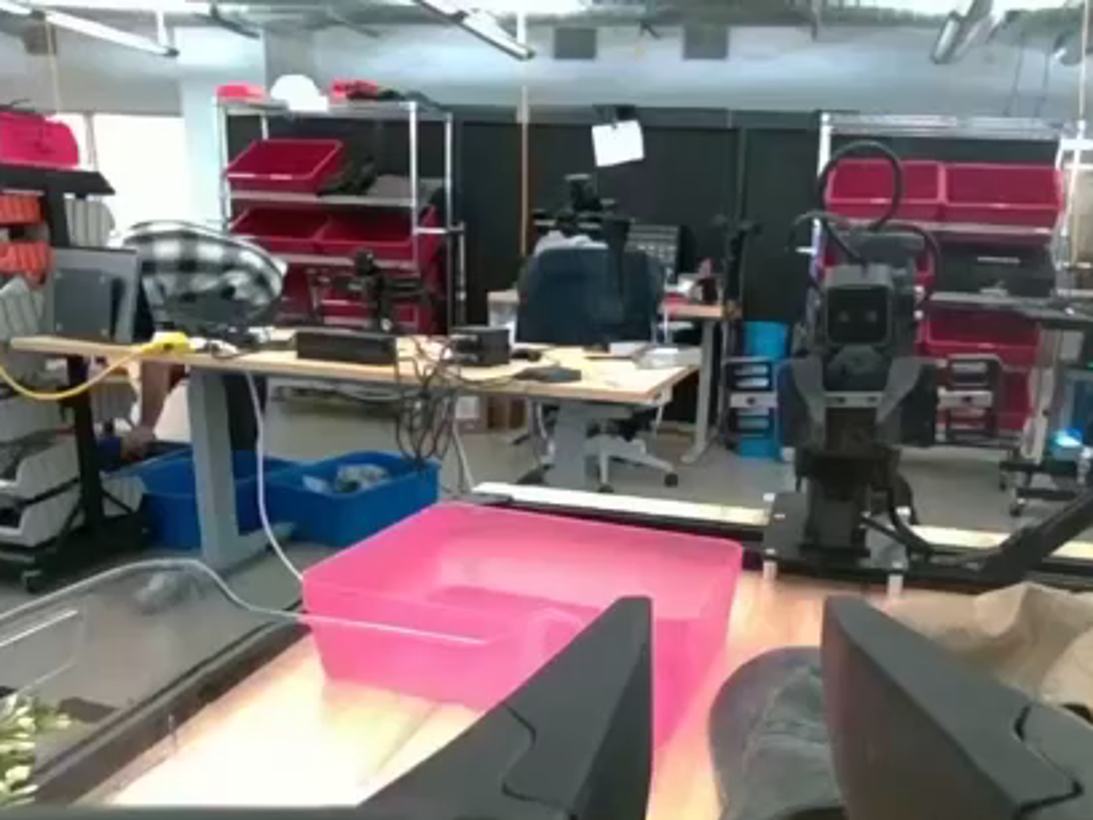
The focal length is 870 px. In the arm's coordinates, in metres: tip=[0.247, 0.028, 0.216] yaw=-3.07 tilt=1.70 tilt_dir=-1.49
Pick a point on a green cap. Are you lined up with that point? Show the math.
Green cap: pixel (778, 751)
Where the gripper would land if lowered straight down: below the picture
Gap right in the picture ~ 0.059 m
Gap up in the picture ~ 0.303 m
Picture right, in the arm's axes = (cos(yaw), sin(yaw)) = (cos(-3.07), sin(-3.07)) = (-0.997, -0.072)
Picture up, in the arm's axes = (-sin(yaw), cos(yaw)) = (0.072, -0.997)
Move = gap right * picture right + gap up * picture up = 0.059 * (-0.997, -0.072) + 0.303 * (0.072, -0.997) = (-0.037, -0.306) m
Goal = tip + move = (0.247, 0.028) + (-0.037, -0.306) = (0.210, -0.278) m
Distance to move = sqrt((-0.037)**2 + (-0.306)**2) = 0.308 m
Lined up (within 0.02 m)? 0.308 >= 0.02, so no
